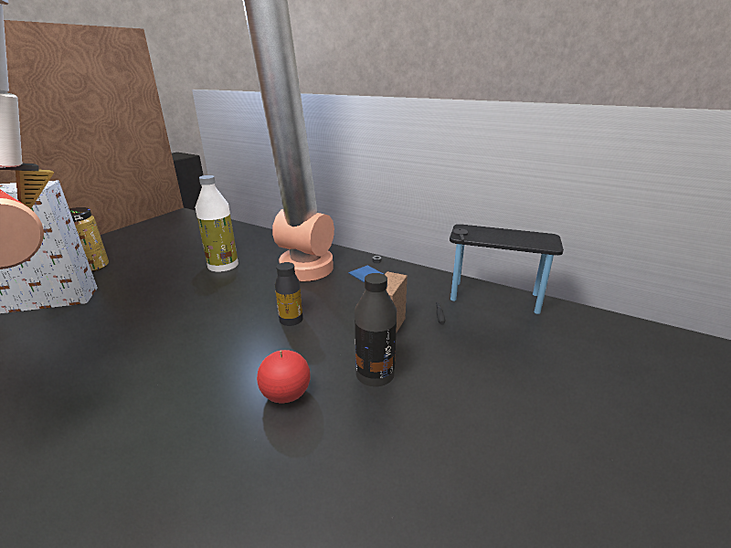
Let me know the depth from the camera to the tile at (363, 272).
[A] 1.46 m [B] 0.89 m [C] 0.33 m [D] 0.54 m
[B] 0.89 m
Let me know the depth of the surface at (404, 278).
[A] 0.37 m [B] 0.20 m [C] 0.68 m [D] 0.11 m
[C] 0.68 m
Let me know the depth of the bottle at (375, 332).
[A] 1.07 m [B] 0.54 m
[B] 0.54 m
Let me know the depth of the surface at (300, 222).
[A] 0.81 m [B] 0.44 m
[A] 0.81 m
